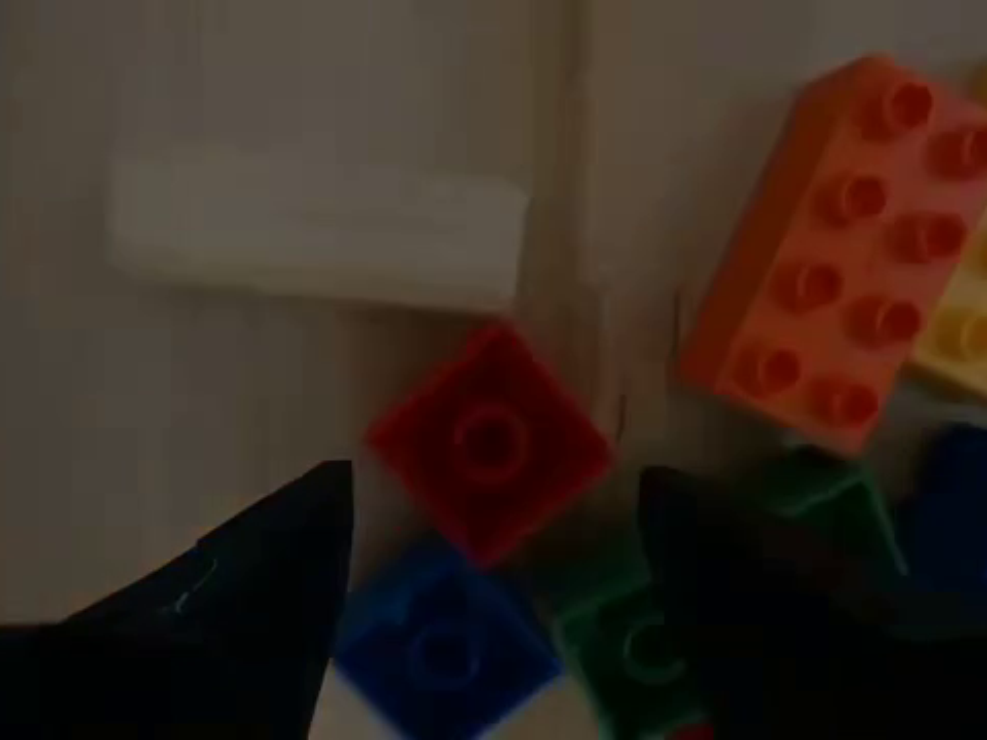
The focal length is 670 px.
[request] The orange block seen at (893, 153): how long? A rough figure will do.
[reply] About 6 cm.
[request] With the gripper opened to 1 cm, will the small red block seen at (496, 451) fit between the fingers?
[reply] Nope.
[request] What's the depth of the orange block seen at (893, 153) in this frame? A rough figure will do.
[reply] About 12 cm.
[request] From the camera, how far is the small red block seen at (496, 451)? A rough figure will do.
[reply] About 12 cm.
